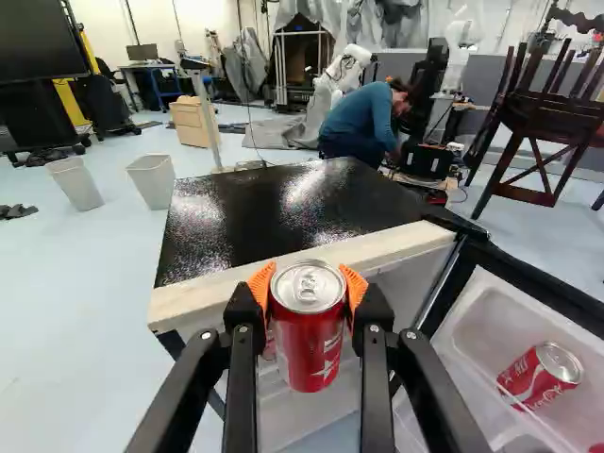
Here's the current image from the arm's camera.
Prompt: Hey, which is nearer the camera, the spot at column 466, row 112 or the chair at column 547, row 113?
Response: The chair at column 547, row 113.

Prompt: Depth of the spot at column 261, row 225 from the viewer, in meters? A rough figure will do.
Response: About 0.40 m.

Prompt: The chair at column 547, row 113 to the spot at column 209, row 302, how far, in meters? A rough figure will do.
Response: Straight line: 2.04 m.

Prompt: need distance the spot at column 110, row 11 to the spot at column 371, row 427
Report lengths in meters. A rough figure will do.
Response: Straight line: 7.45 m.

